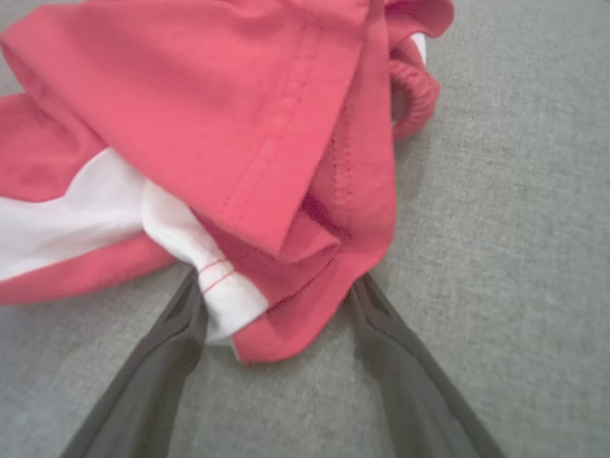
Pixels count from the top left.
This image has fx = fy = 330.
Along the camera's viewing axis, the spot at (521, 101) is 0.12 m out.
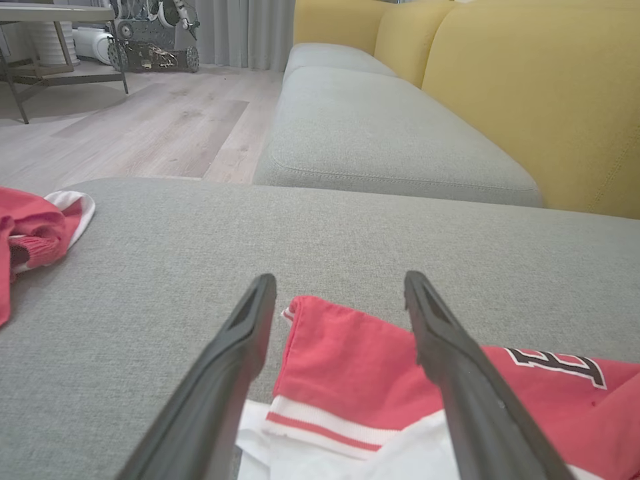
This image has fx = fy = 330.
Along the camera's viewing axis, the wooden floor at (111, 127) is 1.62 m out.
